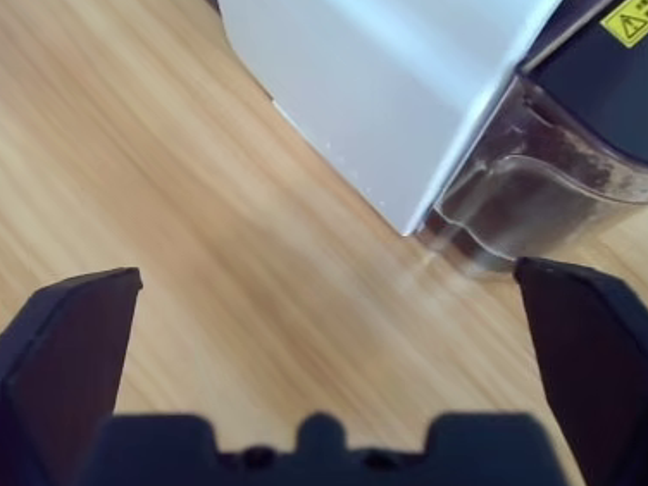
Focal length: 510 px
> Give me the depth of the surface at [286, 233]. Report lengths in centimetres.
33
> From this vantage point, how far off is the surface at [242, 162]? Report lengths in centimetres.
34
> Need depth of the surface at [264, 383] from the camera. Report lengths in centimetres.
30
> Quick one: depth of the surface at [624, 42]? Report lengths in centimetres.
17
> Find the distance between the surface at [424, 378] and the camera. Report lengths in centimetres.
30
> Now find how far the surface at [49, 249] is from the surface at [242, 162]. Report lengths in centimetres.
13
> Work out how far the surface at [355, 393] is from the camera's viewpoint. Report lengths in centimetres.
30
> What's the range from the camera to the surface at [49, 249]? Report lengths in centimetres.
32
